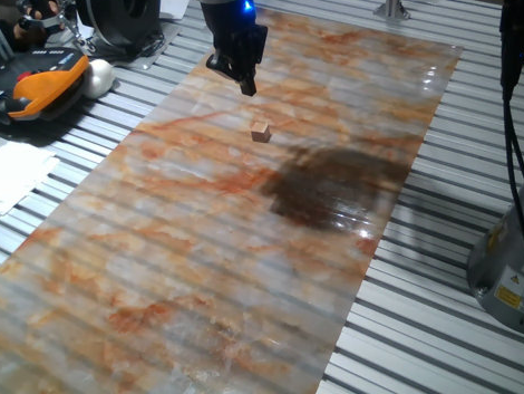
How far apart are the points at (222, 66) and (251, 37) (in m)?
0.07
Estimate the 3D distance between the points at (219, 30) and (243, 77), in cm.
9.2
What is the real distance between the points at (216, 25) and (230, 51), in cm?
4.6
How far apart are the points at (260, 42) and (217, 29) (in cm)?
9.7
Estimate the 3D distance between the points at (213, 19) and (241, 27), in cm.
3.9
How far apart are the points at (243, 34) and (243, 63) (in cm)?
4.2
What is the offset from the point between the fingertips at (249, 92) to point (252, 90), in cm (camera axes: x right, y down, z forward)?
0.6, -0.2, -0.1
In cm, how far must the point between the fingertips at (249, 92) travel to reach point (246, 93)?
1.7
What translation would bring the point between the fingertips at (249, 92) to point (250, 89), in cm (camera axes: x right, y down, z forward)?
0.4, 0.0, -1.8
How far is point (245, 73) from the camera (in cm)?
79.7
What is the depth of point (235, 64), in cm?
78.4
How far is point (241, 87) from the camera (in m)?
0.82
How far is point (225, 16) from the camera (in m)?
0.71
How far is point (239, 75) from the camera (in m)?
0.79
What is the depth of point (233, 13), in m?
0.71
